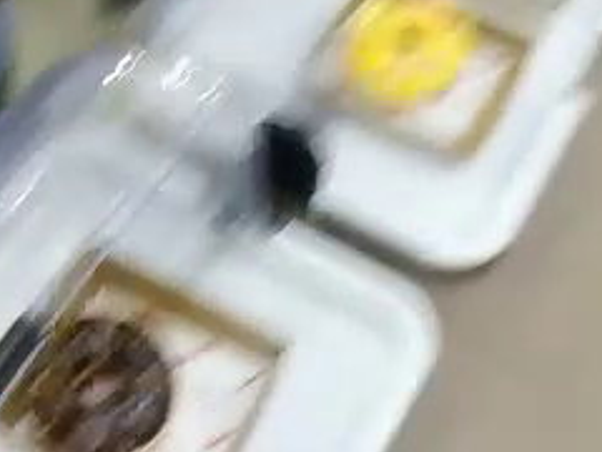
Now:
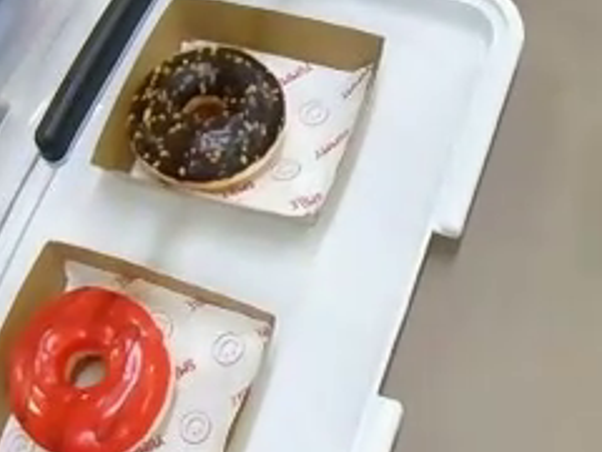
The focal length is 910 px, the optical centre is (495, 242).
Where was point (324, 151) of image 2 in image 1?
[207, 448]
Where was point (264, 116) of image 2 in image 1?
[154, 401]
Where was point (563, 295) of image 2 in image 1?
out of view
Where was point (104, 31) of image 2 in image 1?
out of view
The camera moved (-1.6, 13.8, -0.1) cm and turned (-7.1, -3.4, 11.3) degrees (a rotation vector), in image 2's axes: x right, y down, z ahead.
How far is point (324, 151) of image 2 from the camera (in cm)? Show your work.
In image 1: (207, 448)
Lens distortion: too large to triangulate
Depth ≈ 53.1 cm
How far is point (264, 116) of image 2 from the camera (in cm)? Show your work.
In image 1: (154, 401)
Lens distortion: too large to triangulate
Depth ≈ 51.1 cm
